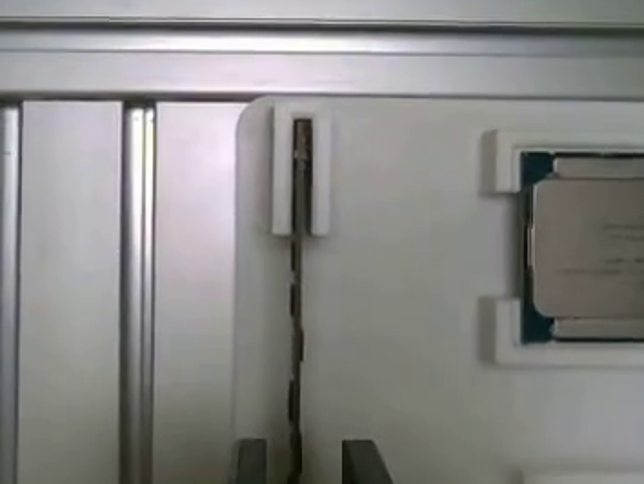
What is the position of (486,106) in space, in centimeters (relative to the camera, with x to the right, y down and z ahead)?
(4.8, -4.0, 21.3)

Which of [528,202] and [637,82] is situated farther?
[637,82]

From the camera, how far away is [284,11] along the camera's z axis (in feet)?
0.693

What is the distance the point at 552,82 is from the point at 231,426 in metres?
0.139

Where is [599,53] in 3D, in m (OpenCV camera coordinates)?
(0.084, -0.058, 0.223)

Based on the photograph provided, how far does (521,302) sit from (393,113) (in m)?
0.064

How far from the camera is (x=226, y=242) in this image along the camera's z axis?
8.26 inches

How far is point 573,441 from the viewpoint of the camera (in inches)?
8.43

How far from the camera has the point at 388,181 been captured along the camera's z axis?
8.22 inches

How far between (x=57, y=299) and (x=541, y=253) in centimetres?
13.8

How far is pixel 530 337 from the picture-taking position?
0.671 feet

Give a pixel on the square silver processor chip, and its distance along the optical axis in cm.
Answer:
(603, 248), 20.2 cm

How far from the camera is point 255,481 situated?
0.392ft

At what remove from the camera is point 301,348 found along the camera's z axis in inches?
7.82

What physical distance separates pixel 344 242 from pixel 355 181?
1.8 centimetres

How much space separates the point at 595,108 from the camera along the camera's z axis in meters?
0.217
